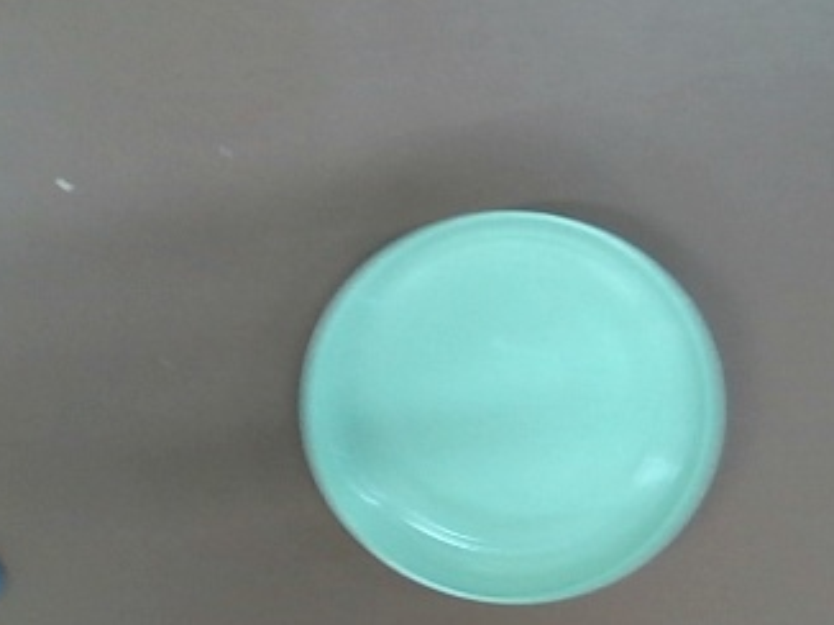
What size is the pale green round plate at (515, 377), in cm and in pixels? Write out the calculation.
Real size: about 20.1 cm
Opposite edges: (302, 386), (722, 428)
Size in pixels = sqrt((722 - 302)^2 + (428 - 386)^2) = 422 px
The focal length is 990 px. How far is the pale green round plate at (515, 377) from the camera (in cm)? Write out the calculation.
Depth = focal length * real size / size in pixels = 990 * 20.1 / 422 = 47.2 cm
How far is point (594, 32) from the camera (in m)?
0.442
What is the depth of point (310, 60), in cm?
45.1
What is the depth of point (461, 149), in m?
0.461
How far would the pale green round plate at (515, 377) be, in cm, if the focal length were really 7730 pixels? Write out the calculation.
Depth = focal length * real size / size in pixels = 7730 * 20.1 / 422 = 368.2 cm
